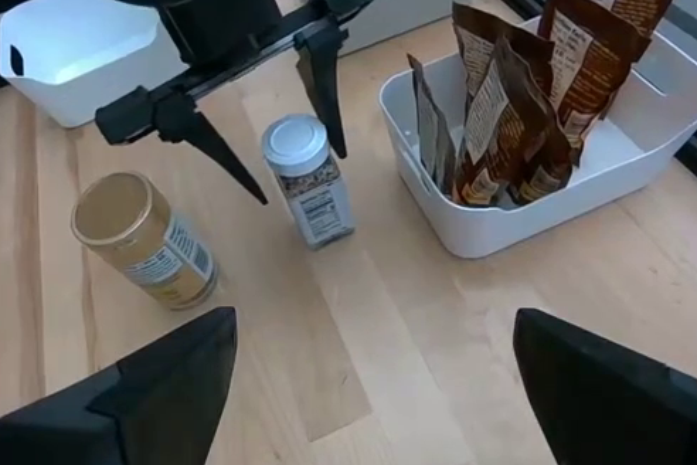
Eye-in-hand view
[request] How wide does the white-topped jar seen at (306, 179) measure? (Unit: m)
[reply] Just about 0.043 m.
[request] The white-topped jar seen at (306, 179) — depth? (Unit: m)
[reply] 0.302 m or so.
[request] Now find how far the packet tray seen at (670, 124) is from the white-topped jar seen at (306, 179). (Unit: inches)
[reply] I'd say 10.5 in.
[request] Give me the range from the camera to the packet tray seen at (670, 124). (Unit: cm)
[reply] Its depth is about 32.8 cm.
